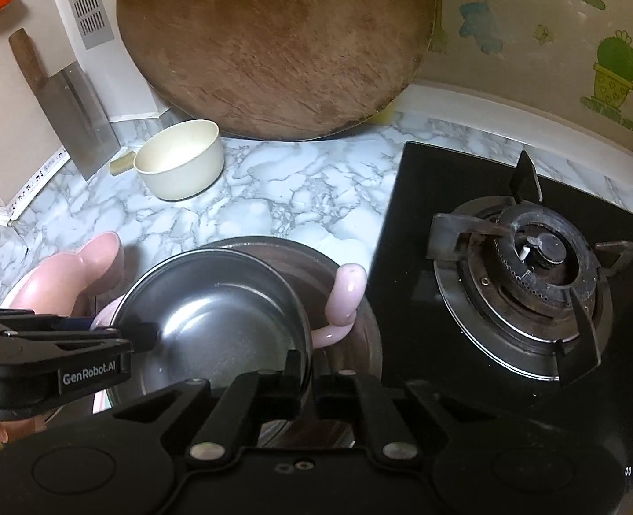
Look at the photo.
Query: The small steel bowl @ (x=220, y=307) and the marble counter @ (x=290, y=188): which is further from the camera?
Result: The marble counter.
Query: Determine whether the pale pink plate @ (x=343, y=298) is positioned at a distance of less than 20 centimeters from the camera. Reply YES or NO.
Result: YES.
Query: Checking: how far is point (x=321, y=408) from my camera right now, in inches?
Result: 3.7 inches.
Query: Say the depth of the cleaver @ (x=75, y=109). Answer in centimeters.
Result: 37.8 centimeters.
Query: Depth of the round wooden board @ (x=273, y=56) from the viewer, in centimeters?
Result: 32.1 centimeters.
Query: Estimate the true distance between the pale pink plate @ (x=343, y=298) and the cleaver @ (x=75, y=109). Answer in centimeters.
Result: 52.3 centimeters.
